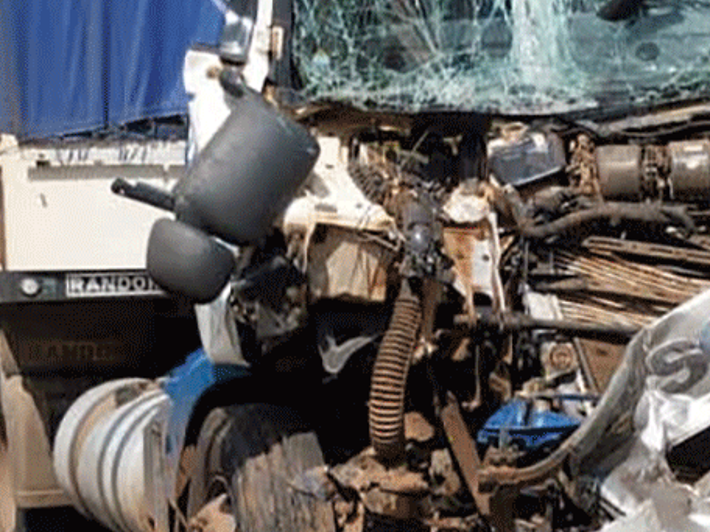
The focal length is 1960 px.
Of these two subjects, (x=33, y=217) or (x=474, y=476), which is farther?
(x=33, y=217)

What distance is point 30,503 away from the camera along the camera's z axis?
931 cm

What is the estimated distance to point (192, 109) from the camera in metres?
6.46

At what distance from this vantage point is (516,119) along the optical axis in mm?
5444

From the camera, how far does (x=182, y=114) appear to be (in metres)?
9.48

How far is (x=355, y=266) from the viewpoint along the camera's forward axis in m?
5.19

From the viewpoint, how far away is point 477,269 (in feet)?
16.7

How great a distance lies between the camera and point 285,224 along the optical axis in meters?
5.36

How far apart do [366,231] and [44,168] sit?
13.0ft

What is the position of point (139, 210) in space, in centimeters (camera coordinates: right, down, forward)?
(-96, -25, 889)

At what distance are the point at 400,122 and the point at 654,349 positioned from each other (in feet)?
3.80

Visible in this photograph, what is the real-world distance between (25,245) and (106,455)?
111 cm

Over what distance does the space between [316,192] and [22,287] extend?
3.70 metres

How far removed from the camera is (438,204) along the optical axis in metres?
5.21

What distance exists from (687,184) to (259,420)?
1.66m

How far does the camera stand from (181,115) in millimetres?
9501

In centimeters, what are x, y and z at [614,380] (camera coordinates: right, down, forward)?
(63, 28, 473)

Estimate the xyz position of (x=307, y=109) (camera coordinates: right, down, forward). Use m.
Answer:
(-0.13, -0.45, 5.62)

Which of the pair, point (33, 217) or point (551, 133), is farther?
point (33, 217)

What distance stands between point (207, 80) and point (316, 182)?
1.00 meters

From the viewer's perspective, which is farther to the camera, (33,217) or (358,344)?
(33,217)
